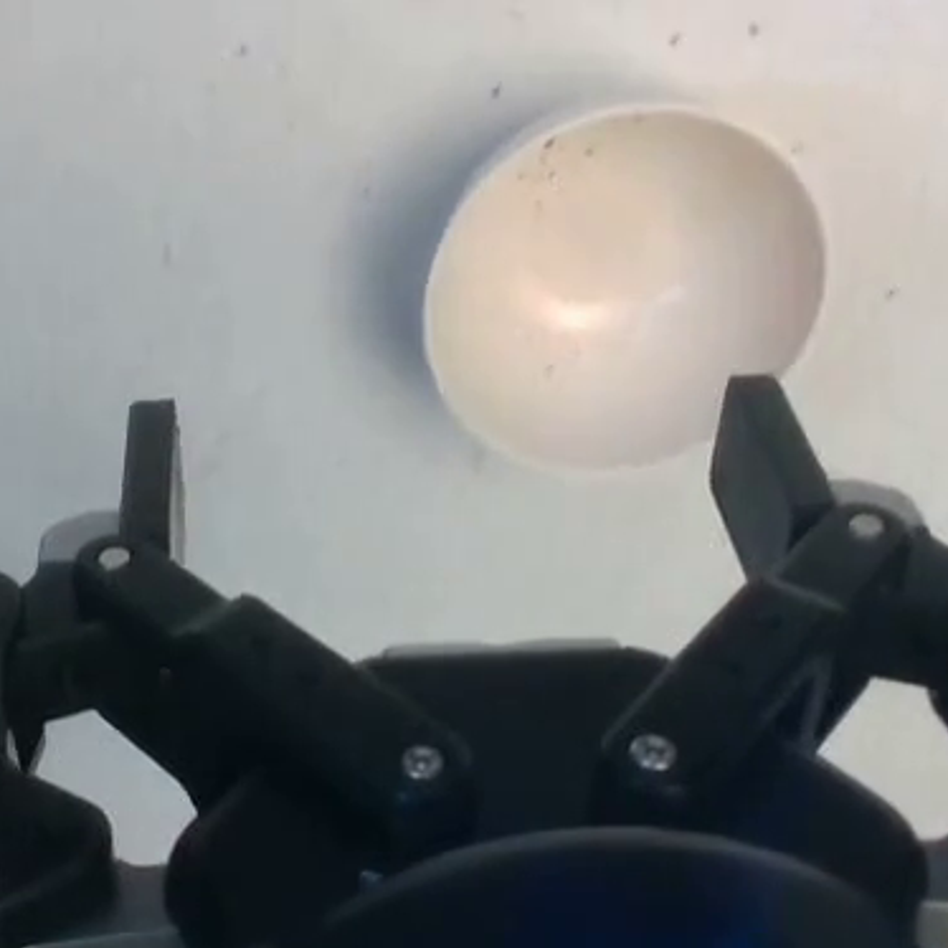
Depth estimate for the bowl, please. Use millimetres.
502 millimetres.
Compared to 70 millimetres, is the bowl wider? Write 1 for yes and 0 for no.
1
